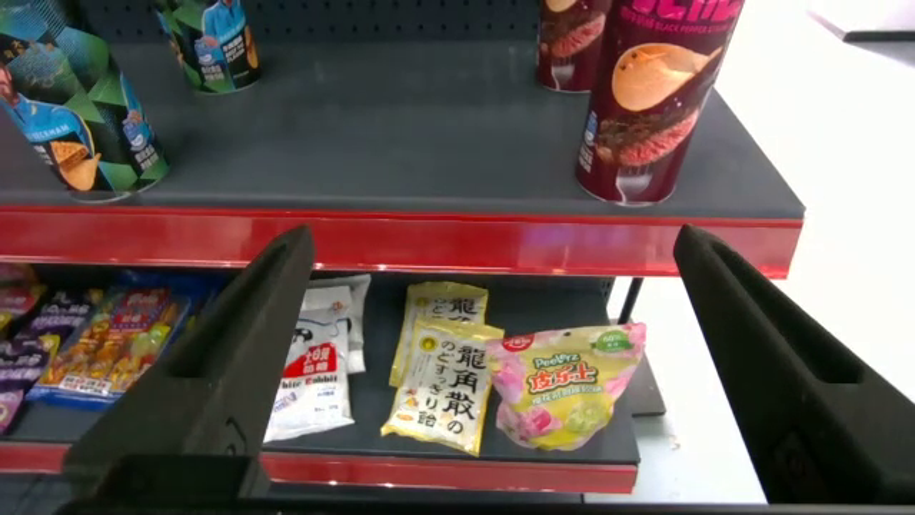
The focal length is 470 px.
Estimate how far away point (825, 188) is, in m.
1.71
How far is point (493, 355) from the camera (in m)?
0.52
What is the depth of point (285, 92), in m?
0.43
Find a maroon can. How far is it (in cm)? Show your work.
Pixel: (665, 47)
Edge pixels: (600, 73), (699, 109)
Size in the image = sqrt((699 - 600)^2 + (109 - 73)^2) = 105 px
Real size: about 5.7 cm
Distance from the camera = focal length * real size / size in the image = 470 * 5.7 / 105 = 25.5 cm
